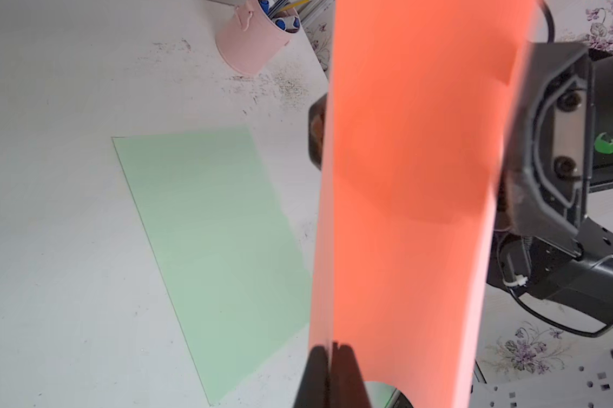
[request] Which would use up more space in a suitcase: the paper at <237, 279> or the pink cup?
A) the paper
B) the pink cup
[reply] A
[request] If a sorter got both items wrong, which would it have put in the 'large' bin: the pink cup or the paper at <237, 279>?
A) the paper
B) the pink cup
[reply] B
